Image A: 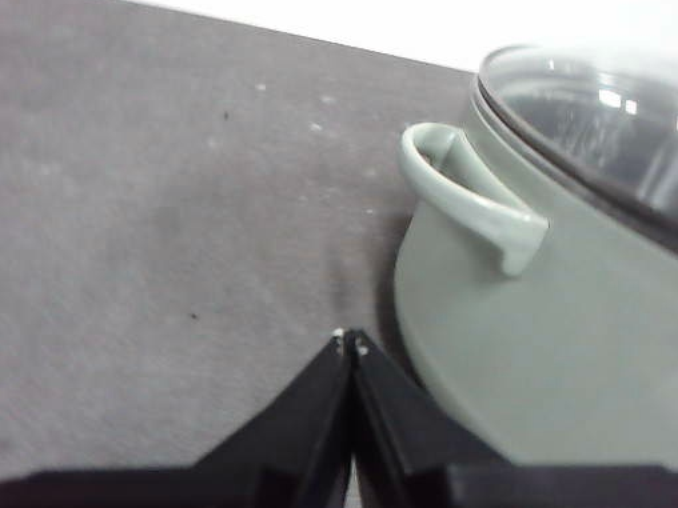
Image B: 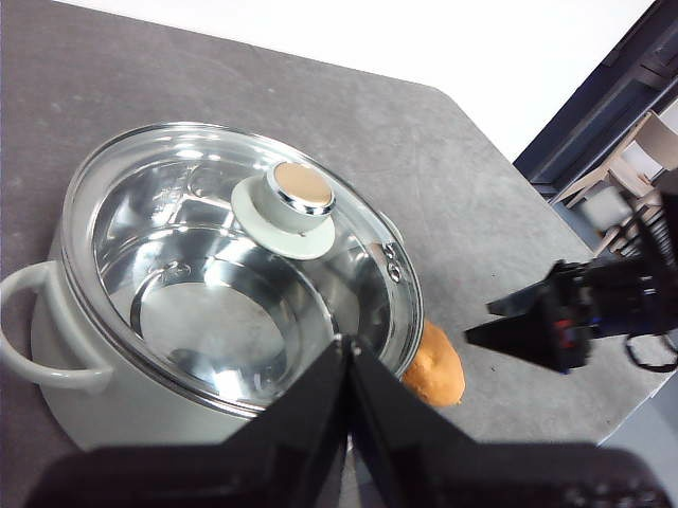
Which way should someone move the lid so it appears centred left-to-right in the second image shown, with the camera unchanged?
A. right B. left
A. right
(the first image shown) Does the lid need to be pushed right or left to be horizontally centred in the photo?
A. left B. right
A. left
